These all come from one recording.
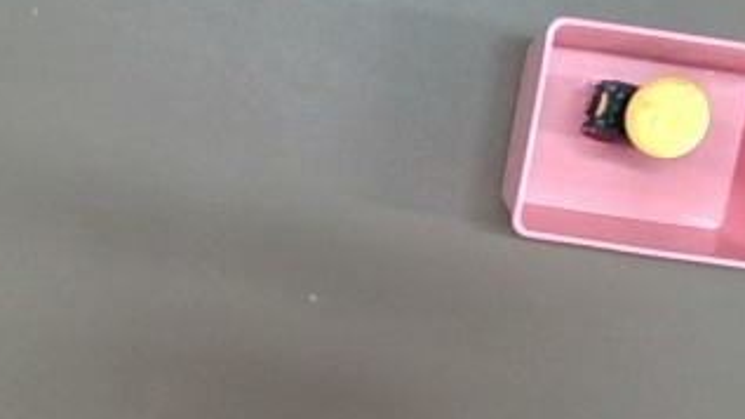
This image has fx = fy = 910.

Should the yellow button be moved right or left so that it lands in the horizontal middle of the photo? left
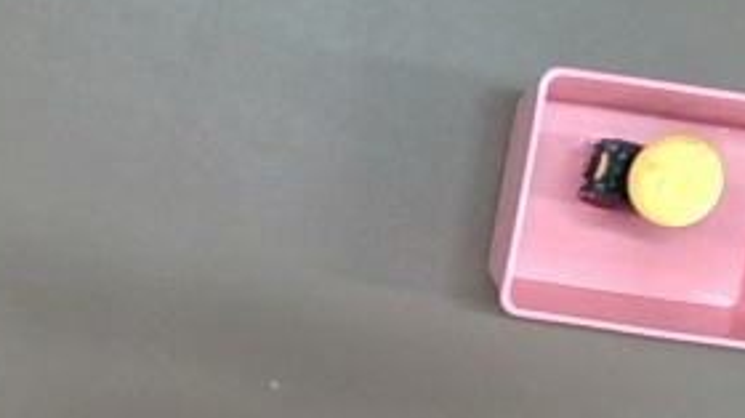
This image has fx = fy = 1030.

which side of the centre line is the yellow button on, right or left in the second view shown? right
